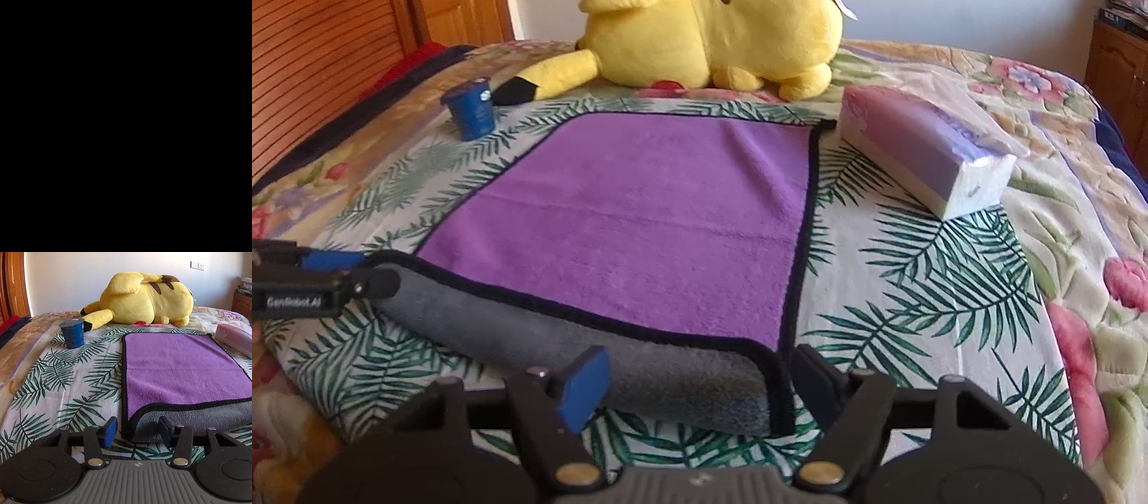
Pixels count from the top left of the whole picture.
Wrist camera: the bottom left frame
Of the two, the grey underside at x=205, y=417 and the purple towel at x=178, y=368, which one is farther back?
The purple towel is deeper.
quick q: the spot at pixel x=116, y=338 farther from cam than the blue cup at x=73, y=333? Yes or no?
Yes
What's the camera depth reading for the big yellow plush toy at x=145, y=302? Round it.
The depth is 0.47 meters.
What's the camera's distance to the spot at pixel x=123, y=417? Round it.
Approximately 0.18 meters.
